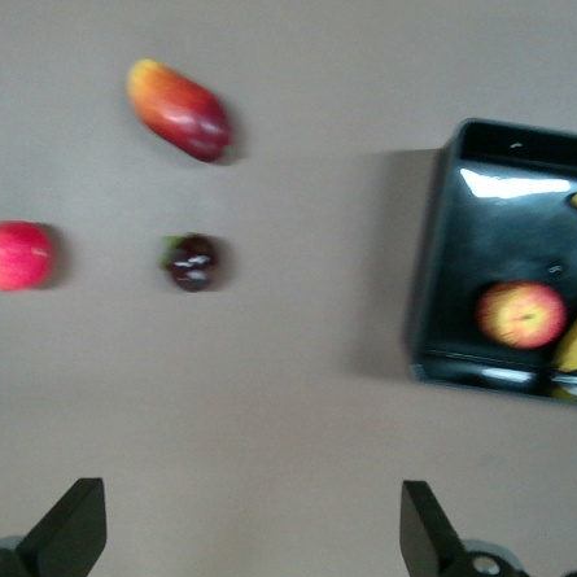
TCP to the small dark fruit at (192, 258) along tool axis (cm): 36
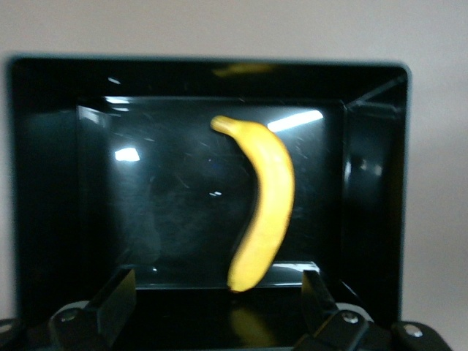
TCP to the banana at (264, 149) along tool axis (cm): 13
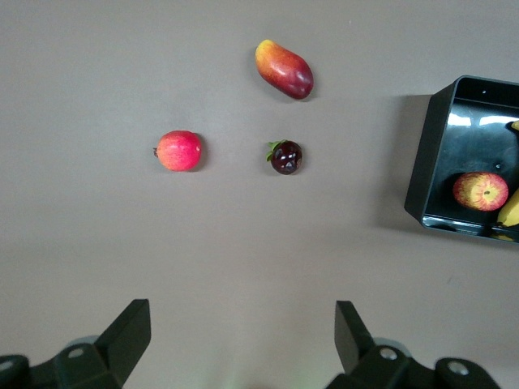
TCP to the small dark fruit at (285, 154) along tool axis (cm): 40
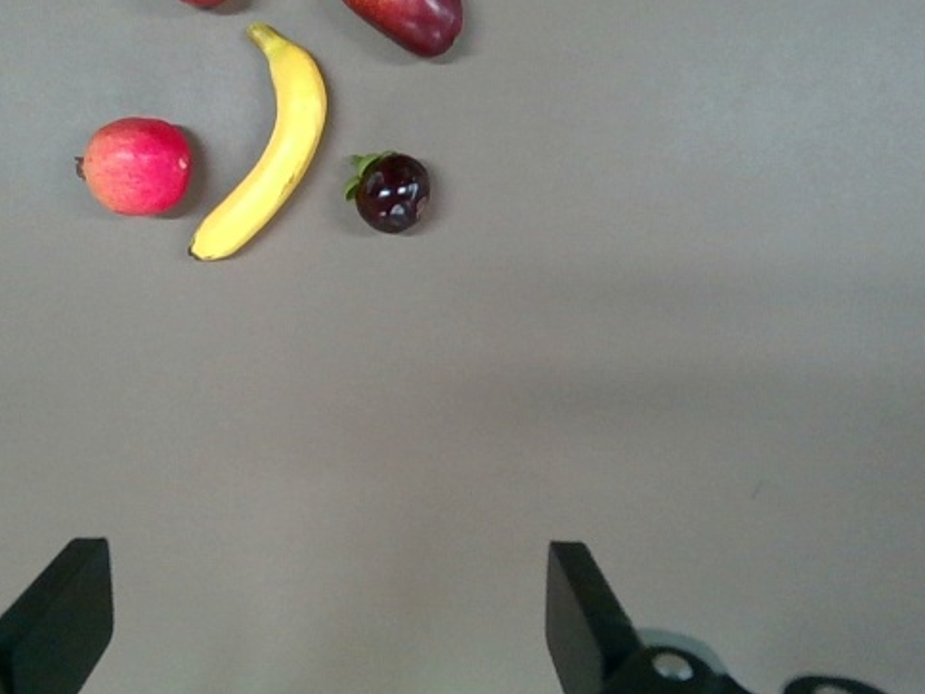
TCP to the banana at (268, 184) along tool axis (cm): 42
